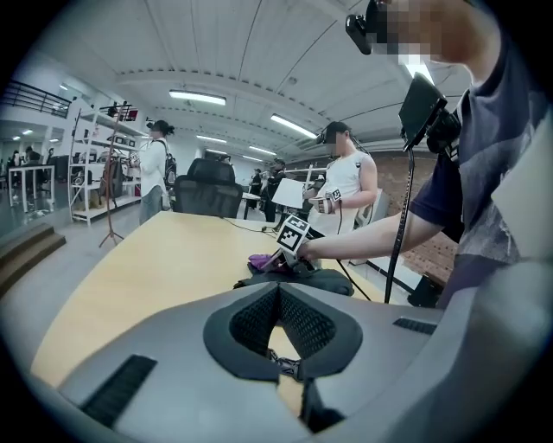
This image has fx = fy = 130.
distance camera to the backpack near 322,279:
0.36 meters
the spot at pixel 204,272 observed depth:
0.37 meters
lens-to-spot at pixel 205,149 distance:
4.73 meters
